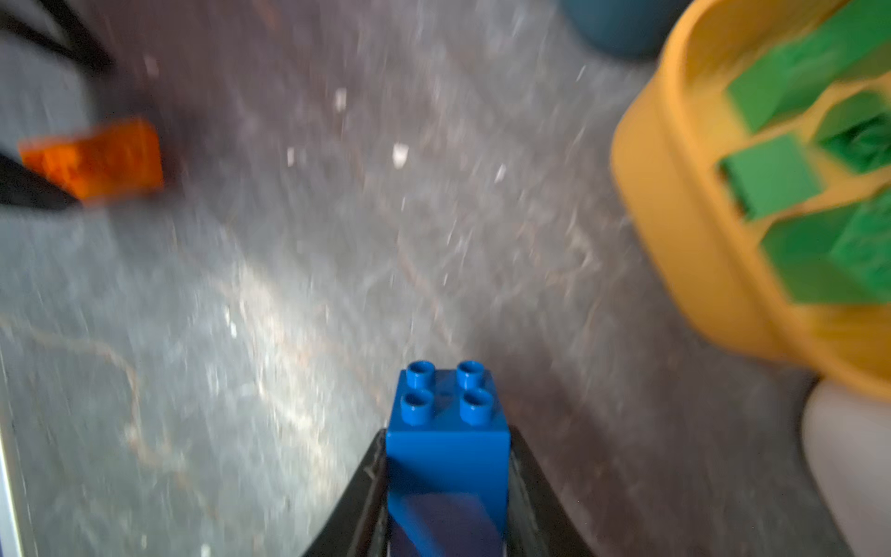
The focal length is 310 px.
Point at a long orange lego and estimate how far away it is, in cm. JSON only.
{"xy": [106, 165], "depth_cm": 16.4}
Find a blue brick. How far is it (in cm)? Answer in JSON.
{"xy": [447, 432], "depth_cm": 7.2}
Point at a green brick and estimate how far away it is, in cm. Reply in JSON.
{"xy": [771, 178], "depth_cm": 14.8}
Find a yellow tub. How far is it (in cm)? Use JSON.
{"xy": [682, 126], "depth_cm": 11.6}
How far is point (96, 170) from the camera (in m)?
0.163
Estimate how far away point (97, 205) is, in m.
0.175
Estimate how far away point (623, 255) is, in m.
0.178
